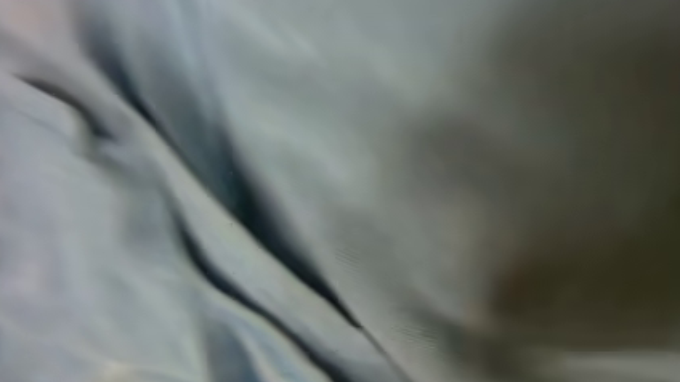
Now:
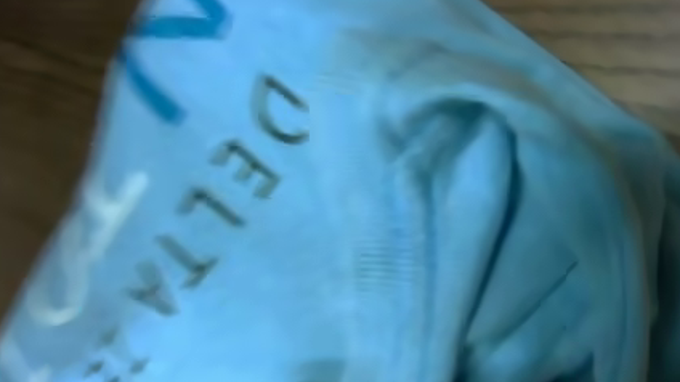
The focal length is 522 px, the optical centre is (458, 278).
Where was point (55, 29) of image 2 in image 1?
out of view
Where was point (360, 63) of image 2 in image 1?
out of view
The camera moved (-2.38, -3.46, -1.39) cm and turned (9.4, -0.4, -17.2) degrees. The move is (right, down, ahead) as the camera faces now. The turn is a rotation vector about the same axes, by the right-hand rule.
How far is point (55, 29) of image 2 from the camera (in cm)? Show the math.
In image 1: out of view, so can't triangulate
Estimated depth ≈ 21.5 cm
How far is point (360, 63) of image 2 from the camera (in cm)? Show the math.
In image 1: out of view, so can't triangulate
Estimated depth ≈ 12.1 cm
